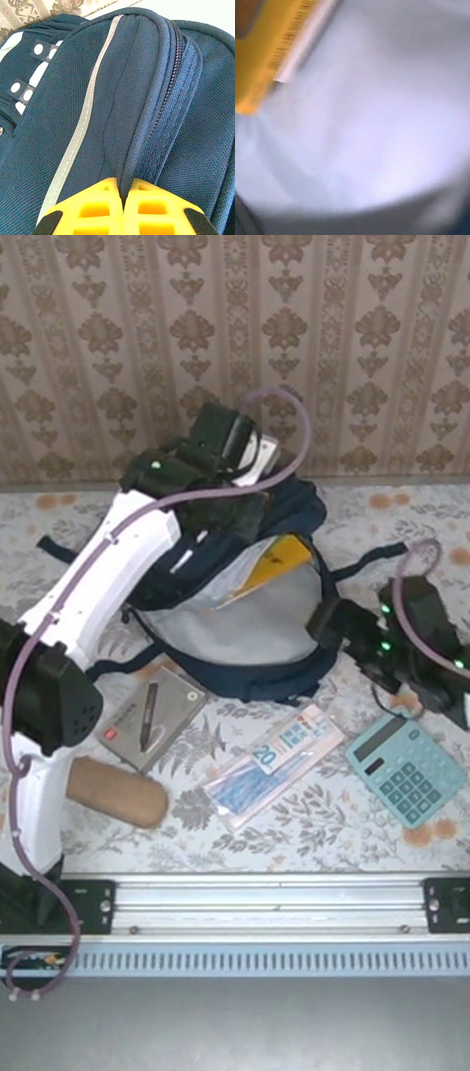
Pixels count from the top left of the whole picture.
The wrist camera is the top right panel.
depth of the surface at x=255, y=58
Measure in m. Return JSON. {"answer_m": 0.295}
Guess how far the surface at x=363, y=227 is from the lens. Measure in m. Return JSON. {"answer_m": 0.261}
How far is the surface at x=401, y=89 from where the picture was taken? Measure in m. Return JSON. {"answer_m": 0.259}
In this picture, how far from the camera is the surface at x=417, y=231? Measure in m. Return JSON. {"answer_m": 0.233}
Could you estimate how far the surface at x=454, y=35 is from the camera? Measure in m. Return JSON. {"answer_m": 0.242}
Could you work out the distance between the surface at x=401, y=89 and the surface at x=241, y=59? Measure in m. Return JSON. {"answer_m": 0.113}
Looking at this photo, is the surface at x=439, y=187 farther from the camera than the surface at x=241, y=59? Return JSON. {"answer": false}
